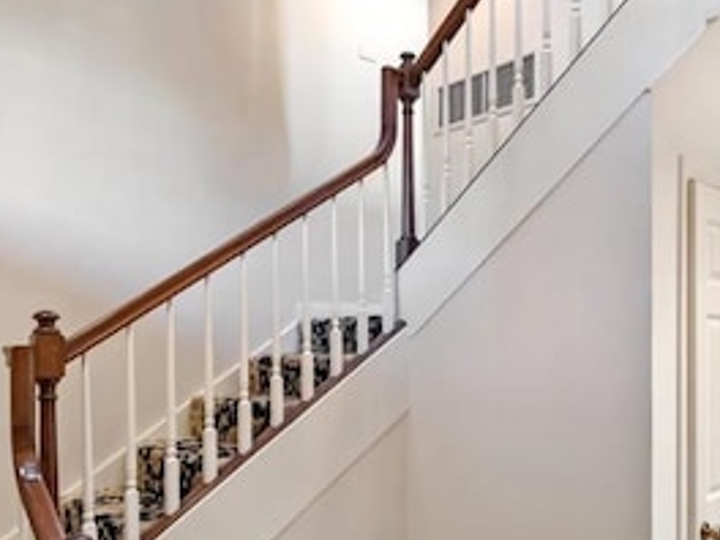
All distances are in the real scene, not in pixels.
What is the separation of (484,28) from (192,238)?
2026 mm

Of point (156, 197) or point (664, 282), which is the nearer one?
point (664, 282)

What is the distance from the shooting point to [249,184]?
12.6 feet

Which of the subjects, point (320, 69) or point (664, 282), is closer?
point (664, 282)

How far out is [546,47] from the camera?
2.60m

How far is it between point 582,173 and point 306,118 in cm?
202

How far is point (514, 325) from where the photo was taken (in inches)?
100.0

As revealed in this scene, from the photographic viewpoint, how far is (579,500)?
2253mm

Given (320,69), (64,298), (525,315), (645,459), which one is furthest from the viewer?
(320,69)

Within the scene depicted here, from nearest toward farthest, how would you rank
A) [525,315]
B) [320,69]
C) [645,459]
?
[645,459] → [525,315] → [320,69]

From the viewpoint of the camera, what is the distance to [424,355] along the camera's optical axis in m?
2.90

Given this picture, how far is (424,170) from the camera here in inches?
131

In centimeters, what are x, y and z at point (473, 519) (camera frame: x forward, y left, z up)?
(262, -42, -91)

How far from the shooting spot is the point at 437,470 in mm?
2791

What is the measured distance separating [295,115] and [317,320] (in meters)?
1.07

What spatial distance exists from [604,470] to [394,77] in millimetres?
1795

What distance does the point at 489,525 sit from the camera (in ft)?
8.39

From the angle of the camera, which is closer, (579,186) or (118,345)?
(579,186)

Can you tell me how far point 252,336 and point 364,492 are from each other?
1140 millimetres

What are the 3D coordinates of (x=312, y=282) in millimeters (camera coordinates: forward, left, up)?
(3881, 211, -78)

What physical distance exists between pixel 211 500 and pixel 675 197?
174 centimetres

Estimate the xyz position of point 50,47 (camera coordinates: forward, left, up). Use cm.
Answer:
(337, 121, 87)

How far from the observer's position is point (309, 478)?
265cm
